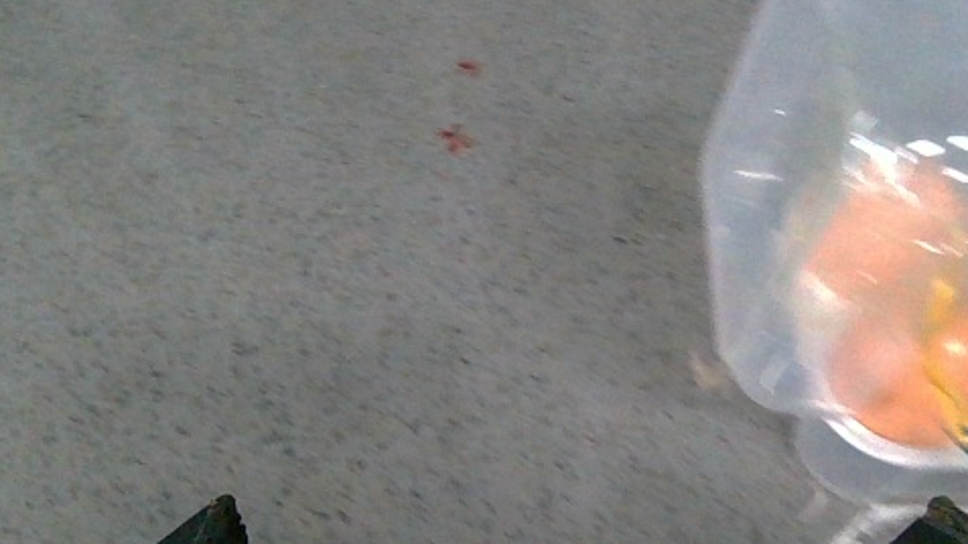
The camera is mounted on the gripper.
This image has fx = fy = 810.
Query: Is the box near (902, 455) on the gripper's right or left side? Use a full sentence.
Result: The box near (902, 455) is positioned to the gripper's right.
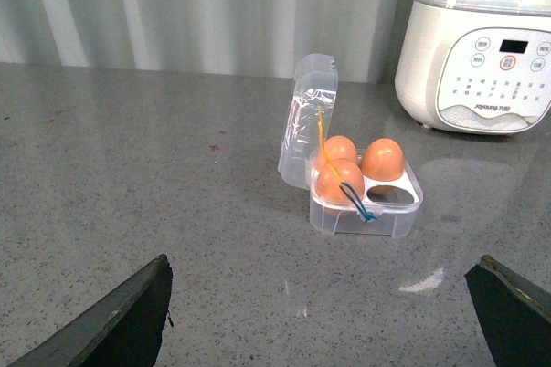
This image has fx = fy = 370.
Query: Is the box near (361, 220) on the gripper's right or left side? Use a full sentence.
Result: The box near (361, 220) is positioned to the gripper's right.
